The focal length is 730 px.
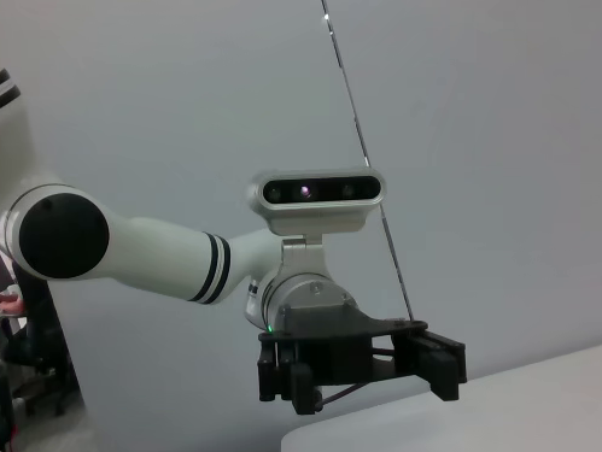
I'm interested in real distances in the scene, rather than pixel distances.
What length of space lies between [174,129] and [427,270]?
34.9 centimetres

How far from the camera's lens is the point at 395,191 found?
87.9 centimetres

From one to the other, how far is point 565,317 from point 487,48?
331 mm

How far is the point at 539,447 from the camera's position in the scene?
2.165 feet

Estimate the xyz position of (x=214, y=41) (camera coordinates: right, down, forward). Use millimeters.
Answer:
(-103, -219, 861)

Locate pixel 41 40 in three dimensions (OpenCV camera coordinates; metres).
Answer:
(-0.308, -0.221, 0.861)

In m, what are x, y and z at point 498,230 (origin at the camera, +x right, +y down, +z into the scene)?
(0.235, 0.006, 0.881)

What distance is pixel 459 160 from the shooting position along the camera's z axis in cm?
87.3

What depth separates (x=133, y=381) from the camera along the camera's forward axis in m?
0.889

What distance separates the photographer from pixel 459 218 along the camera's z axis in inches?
34.66

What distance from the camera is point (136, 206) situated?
0.880 m

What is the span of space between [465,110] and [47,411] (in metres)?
3.174

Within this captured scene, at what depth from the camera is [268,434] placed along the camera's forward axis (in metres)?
0.892

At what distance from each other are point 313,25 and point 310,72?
0.179ft

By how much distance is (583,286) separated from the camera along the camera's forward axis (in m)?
0.884

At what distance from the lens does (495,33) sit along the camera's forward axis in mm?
860

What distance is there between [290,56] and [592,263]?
0.434 meters

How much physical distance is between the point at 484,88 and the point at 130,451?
0.607 meters
